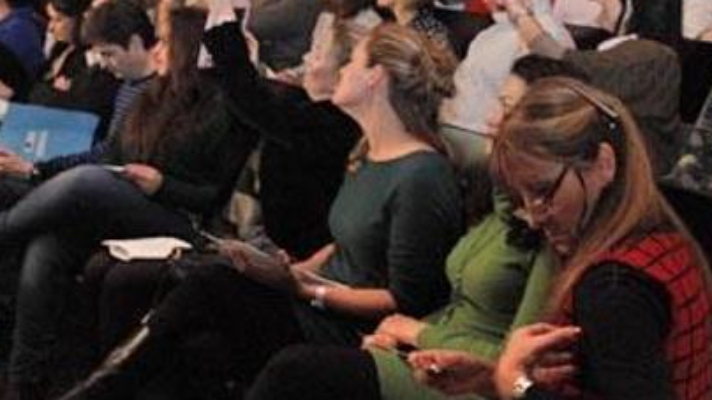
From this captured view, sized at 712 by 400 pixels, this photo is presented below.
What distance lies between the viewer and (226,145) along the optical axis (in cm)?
310

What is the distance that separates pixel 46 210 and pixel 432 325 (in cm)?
120

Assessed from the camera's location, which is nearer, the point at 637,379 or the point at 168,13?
the point at 637,379

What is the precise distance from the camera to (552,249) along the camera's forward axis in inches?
64.7

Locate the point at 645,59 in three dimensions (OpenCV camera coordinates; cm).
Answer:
(65, -31, 273)

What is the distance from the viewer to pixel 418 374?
4.98 feet

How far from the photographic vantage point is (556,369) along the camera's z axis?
4.43 ft

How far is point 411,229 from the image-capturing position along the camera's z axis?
2185mm

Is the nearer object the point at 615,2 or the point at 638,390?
the point at 638,390

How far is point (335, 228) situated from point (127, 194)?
2.31ft

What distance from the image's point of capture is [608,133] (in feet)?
4.70

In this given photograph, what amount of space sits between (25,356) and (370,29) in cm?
105

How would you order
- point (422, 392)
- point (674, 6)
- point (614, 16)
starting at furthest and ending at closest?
point (614, 16)
point (674, 6)
point (422, 392)

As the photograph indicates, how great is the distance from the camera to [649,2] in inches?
115

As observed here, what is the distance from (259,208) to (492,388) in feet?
5.66

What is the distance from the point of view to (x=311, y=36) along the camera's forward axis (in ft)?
13.5

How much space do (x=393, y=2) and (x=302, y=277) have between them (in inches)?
47.3

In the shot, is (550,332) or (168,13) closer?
(550,332)

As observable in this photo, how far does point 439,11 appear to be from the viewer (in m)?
3.92

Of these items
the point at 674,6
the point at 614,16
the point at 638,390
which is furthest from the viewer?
the point at 614,16

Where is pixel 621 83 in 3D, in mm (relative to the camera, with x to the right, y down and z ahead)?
(584, -255, 2698)

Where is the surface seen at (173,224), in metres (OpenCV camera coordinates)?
(-0.42, 0.06, 2.97)

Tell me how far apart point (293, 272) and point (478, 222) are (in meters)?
0.38
